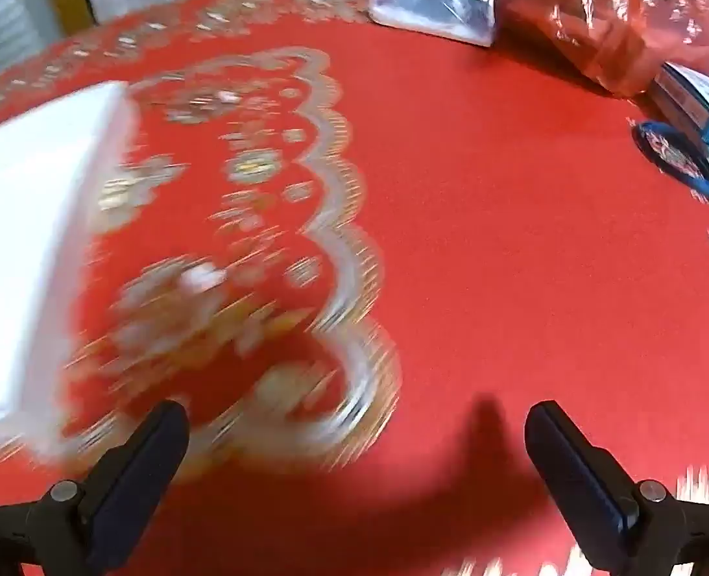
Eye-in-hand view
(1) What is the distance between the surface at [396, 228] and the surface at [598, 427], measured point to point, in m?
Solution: Roughly 0.115 m in a straight line.
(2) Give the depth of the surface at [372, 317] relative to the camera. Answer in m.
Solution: Close to 0.146 m.
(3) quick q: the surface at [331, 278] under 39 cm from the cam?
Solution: Yes.
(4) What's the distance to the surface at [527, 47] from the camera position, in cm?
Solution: 26.5 cm from the camera.
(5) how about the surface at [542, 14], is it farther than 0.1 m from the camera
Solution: Yes.
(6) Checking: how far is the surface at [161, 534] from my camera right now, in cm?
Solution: Maybe 10.5 cm.
